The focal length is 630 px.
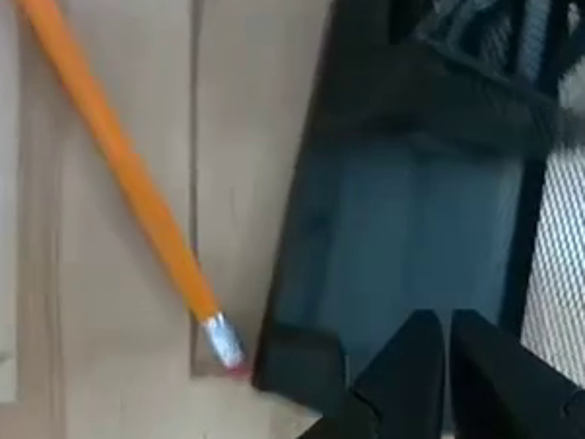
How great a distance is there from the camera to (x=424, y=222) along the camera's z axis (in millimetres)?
229

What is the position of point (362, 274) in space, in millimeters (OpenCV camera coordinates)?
(25, 19, 218)

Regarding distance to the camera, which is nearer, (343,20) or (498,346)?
(498,346)

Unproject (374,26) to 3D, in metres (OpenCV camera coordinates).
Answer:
(0.027, -0.063, 0.206)

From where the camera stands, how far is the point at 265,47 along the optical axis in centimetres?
21.3

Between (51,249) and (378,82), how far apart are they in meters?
0.11

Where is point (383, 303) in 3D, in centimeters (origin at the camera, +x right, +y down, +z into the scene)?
(3.3, 3.0, 22.1)

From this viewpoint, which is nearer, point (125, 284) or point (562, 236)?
point (125, 284)

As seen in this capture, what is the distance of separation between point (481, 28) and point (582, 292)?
124 millimetres

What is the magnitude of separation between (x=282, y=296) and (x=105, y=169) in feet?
0.21

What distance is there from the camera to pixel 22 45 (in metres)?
0.18

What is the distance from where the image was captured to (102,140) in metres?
0.18

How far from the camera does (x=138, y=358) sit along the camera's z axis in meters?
0.20

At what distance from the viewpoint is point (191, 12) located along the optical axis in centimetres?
20.3

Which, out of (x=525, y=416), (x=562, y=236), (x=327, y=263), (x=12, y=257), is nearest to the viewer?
(x=525, y=416)

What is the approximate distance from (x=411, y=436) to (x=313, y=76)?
0.17 m

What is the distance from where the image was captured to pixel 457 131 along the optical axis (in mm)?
226

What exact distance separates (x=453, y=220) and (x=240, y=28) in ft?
0.33

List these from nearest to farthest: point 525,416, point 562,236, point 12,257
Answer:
point 525,416 < point 12,257 < point 562,236

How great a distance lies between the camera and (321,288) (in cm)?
21.1

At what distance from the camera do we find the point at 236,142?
0.21 metres

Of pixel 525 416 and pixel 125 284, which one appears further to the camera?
pixel 125 284

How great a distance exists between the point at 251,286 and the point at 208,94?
6.2 centimetres
